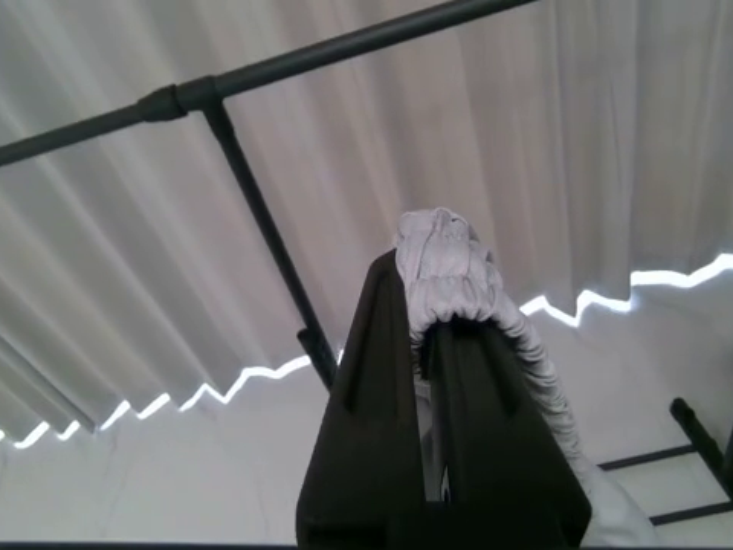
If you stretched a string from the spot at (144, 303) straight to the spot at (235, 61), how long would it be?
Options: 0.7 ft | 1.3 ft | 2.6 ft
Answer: 2.6 ft
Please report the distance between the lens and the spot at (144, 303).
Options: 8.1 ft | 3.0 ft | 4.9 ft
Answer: 4.9 ft
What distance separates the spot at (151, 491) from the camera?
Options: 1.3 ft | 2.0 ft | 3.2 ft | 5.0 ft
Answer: 5.0 ft
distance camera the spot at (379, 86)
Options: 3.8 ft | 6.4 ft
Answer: 3.8 ft
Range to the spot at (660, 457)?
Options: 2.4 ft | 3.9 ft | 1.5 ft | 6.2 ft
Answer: 3.9 ft
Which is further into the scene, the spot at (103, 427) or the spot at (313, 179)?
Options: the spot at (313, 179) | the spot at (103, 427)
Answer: the spot at (103, 427)
